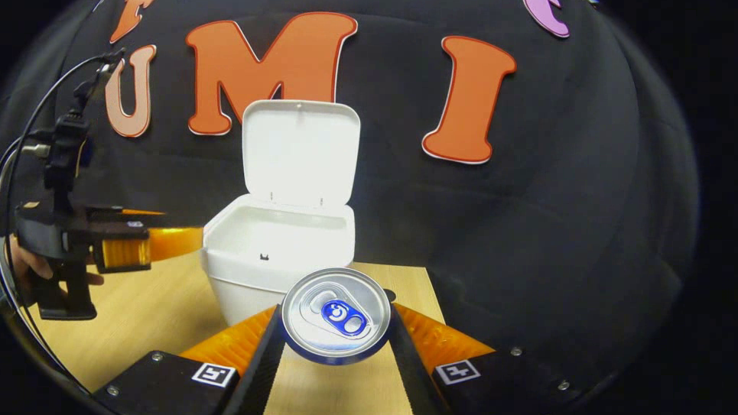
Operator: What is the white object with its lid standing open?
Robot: A small lidded bin
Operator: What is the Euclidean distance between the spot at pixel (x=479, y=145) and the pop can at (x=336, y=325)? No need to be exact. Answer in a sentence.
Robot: The spot at pixel (x=479, y=145) and the pop can at (x=336, y=325) are 470 mm apart.
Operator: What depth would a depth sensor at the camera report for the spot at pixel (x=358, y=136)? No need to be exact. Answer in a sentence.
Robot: In camera coordinates, the spot at pixel (x=358, y=136) has a depth of 356 mm.
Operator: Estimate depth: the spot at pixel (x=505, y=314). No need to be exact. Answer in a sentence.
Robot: Measured from the camera, the spot at pixel (x=505, y=314) is 563 mm away.
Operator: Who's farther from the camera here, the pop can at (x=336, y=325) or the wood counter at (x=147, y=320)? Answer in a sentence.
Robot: Comparing the wood counter at (x=147, y=320) and the pop can at (x=336, y=325), the more distant object is the wood counter.
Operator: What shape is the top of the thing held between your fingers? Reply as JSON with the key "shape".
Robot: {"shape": "round"}
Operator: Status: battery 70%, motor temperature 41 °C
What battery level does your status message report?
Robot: My battery level is reported as 70%.
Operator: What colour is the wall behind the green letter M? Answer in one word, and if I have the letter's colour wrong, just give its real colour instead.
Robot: Orange
